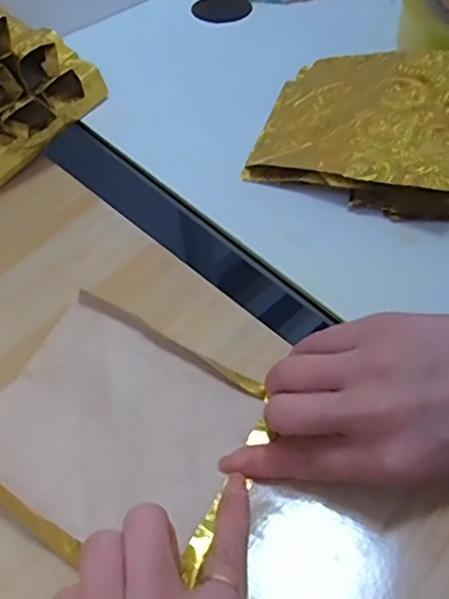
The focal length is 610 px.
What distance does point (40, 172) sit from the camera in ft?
1.47

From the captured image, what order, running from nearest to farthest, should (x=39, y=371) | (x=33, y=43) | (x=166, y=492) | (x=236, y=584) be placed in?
(x=236, y=584), (x=166, y=492), (x=39, y=371), (x=33, y=43)

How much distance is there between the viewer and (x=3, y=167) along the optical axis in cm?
44.3

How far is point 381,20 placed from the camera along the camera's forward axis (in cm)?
57.0

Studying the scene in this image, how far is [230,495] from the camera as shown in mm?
297

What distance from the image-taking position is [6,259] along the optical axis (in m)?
0.41

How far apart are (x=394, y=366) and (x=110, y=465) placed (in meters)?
0.15

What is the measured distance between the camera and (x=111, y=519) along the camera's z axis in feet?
0.99

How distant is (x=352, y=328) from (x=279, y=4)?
416 millimetres

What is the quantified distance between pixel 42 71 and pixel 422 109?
0.874ft

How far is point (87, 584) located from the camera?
24.8 cm

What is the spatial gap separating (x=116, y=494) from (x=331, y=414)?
112 millimetres

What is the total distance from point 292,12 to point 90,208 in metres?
0.30

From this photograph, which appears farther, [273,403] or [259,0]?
[259,0]

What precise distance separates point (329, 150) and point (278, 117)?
7.2cm

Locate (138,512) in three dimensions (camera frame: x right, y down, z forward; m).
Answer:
(-0.034, 0.083, 0.256)

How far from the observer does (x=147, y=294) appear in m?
0.38

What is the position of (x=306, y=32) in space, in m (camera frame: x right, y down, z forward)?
(0.081, -0.263, 0.571)

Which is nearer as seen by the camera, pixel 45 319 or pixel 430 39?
pixel 45 319

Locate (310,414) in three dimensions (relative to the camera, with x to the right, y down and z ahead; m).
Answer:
(0.038, 0.049, 0.274)

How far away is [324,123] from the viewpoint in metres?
0.43

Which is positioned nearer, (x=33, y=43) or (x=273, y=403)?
(x=273, y=403)

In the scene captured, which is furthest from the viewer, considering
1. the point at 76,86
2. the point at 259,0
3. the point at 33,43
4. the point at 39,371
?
the point at 259,0
